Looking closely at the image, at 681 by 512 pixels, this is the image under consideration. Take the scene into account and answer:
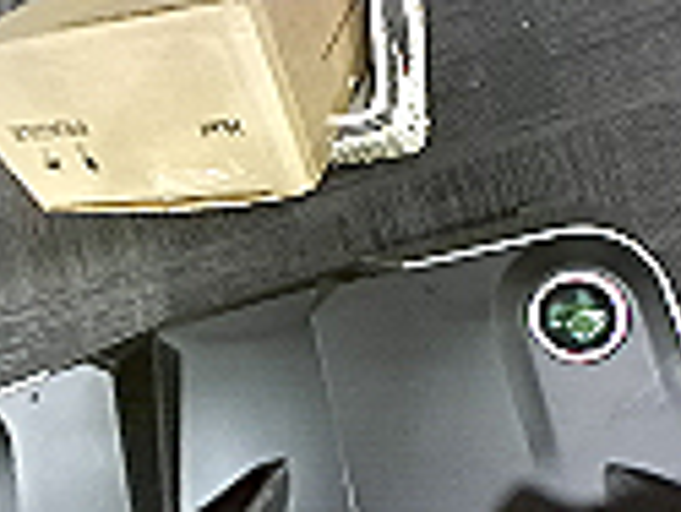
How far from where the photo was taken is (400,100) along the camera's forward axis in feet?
1.424

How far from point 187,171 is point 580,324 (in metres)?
0.296

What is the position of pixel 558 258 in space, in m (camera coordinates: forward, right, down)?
(0.288, 0.136, 0.002)

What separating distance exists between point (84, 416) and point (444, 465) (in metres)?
0.307

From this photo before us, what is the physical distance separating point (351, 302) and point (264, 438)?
0.484 feet

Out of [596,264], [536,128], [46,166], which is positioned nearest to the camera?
[596,264]

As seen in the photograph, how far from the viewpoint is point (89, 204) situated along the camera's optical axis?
16.99 inches

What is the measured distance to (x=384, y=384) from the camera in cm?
32.5

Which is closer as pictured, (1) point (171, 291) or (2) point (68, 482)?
(2) point (68, 482)

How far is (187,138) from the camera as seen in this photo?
0.349 metres

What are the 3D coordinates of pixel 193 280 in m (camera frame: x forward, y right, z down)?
(0.697, -0.209, 0.035)

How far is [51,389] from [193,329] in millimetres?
131

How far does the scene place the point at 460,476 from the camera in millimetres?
301

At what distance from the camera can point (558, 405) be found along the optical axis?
28.3 centimetres

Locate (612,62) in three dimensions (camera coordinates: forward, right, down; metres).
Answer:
(0.501, 0.299, -0.212)

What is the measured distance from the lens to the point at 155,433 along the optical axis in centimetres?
42.4

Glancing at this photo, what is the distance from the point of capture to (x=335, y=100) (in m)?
0.406

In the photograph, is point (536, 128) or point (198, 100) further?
point (536, 128)

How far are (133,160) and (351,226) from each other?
0.294m

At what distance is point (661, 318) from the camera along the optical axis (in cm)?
26.5

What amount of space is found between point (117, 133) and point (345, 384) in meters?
0.248

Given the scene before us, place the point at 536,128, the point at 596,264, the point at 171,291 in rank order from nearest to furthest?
the point at 596,264, the point at 536,128, the point at 171,291

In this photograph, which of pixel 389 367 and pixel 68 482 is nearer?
pixel 389 367
